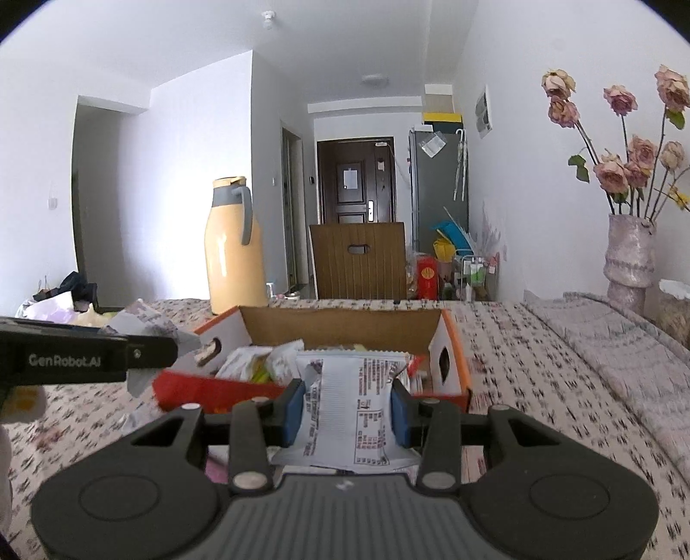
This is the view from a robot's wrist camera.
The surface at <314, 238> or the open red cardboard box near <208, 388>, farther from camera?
The surface at <314, 238>
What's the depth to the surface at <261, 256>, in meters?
0.704m
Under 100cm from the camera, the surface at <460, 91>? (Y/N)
N
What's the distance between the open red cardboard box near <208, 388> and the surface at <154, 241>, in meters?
3.448m
